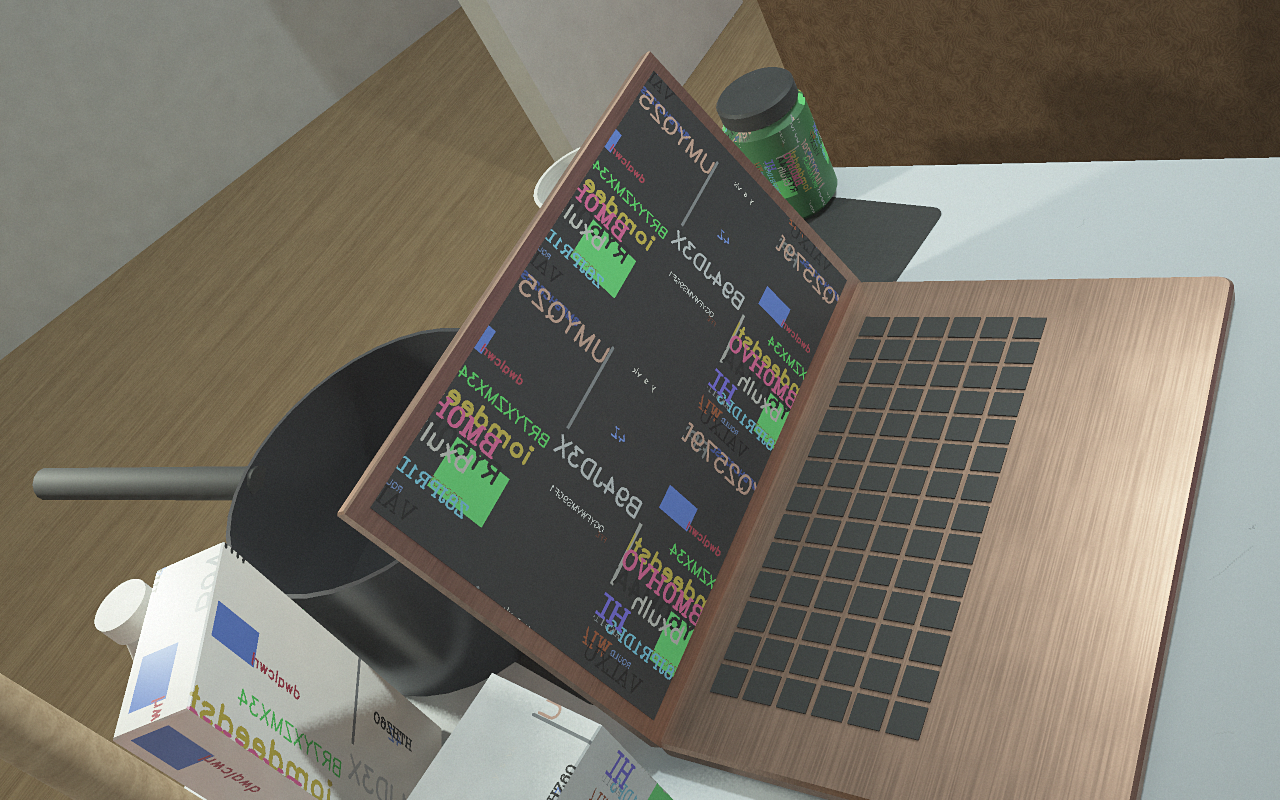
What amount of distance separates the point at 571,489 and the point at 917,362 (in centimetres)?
23.2

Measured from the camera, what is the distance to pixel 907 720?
0.51 metres

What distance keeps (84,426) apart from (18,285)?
0.79 m

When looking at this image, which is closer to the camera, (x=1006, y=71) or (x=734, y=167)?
(x=734, y=167)

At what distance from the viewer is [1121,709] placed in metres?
0.48

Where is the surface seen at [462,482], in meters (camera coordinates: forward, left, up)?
(0.521, 0.083, -0.038)

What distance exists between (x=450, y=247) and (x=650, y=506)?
226.2 centimetres

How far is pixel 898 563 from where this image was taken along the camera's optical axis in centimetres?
57.3

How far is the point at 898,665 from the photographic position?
53.4 cm

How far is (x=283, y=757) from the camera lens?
1.643ft

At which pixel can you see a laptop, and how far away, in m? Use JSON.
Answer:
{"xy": [810, 483], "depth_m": 0.632}

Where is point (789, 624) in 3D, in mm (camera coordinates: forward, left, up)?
(575, -77, -115)

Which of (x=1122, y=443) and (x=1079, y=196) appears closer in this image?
(x=1122, y=443)

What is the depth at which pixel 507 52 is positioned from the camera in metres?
2.35

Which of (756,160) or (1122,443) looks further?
(756,160)

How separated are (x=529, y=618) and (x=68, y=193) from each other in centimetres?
344.1

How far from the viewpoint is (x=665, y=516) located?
1.943ft

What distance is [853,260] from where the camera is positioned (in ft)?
2.50
